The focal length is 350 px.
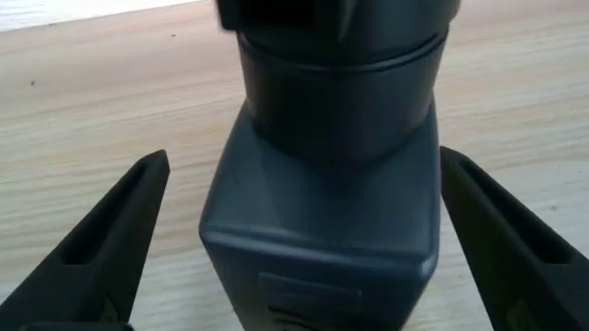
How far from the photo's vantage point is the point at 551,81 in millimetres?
250

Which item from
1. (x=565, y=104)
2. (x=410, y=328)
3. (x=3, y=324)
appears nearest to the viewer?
(x=3, y=324)

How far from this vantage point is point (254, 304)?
0.08 meters

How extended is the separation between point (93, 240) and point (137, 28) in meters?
0.32

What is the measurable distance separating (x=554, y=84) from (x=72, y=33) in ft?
1.35

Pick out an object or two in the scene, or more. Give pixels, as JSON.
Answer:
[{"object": "dark bottle", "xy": [322, 238]}]

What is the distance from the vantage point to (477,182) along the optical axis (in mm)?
105

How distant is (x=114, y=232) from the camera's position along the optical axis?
81mm

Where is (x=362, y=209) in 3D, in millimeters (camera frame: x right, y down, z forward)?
(12, 8, 64)

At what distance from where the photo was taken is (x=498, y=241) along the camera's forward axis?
3.48 inches

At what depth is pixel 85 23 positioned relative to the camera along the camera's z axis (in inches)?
13.19

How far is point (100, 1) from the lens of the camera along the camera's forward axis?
12.41 inches

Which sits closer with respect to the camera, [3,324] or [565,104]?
[3,324]

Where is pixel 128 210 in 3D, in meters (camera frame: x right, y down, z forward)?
(-0.044, 0.012, 0.089)

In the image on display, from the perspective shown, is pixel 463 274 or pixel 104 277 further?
pixel 463 274

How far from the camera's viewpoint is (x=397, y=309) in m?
0.07

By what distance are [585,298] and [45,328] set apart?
100mm

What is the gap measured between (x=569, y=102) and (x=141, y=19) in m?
0.36
